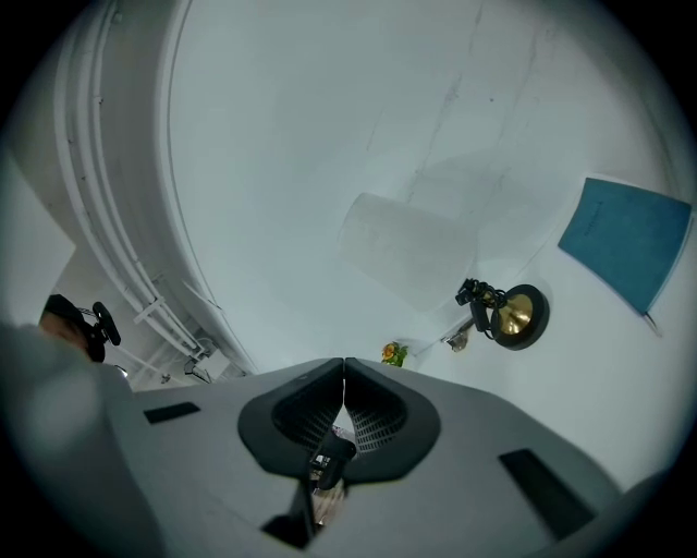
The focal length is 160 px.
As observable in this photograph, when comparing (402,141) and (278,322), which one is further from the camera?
(278,322)

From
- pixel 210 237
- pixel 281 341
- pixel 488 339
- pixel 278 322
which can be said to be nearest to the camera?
pixel 488 339

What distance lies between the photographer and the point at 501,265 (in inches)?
11.33

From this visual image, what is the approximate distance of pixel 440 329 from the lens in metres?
0.462

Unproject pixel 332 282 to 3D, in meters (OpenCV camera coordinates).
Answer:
(-0.049, 0.017, 0.519)

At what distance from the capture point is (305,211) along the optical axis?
1.332 ft

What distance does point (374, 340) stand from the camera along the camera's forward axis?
0.623 metres

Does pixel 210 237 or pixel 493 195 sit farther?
pixel 210 237

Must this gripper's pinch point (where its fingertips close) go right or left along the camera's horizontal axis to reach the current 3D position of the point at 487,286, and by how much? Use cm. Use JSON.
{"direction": "right", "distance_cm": 24.1}

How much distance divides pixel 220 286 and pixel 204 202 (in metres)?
0.628

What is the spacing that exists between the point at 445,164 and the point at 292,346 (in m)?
1.170

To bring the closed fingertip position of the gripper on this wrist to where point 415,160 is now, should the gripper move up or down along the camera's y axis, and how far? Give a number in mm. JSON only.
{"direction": "up", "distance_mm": 266}

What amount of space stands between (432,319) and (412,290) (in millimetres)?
302

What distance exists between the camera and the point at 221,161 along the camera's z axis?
1.304 ft

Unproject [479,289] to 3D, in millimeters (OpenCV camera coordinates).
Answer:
(219, 20, 232)

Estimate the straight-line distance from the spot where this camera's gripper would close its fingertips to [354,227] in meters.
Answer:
0.171

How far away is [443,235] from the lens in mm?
186

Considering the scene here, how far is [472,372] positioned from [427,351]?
0.778 feet

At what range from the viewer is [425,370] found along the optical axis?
479mm

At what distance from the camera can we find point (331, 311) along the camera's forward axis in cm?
60.9

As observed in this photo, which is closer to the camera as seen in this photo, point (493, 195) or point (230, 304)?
point (493, 195)

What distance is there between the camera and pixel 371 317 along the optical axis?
1.791ft

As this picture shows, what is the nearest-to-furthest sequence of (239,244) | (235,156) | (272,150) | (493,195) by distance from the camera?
(493,195)
(272,150)
(235,156)
(239,244)

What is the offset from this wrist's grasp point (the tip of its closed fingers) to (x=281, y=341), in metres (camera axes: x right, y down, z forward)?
(-0.459, 0.397, 0.961)

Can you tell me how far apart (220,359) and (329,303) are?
3.594 metres

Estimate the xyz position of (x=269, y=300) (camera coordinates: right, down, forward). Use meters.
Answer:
(-0.386, 0.112, 0.762)

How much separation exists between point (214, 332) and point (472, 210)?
3.583m
